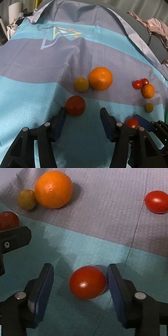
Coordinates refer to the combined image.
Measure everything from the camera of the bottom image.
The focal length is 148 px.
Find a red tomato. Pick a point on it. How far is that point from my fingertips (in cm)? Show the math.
Where the fingertips would meet: pixel (83, 271), depth ≈ 12.9 cm
Red tomato: pixel (88, 282), depth ≈ 10.7 cm
Ahead = object depth - fingertip depth = 10.7 - 12.9 = -2.2 cm
Right of the fingertips ≈ 0.3 cm
Down from the fingertips ≈ 0.3 cm
Distance = √(ahead² + right² + down²) = √((-2.2)² + 0.3² + 0.3²) = 2.2 cm
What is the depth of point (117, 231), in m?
0.15
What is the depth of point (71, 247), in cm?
15.1
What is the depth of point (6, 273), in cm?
14.2
